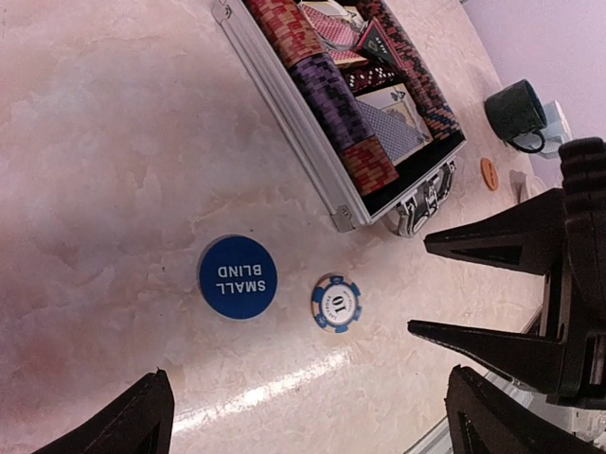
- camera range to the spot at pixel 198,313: 17.7 centimetres.
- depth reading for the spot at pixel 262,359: 19.1 centimetres.
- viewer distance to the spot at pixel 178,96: 19.5 centimetres.
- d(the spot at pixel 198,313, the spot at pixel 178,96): 13.5 centimetres.
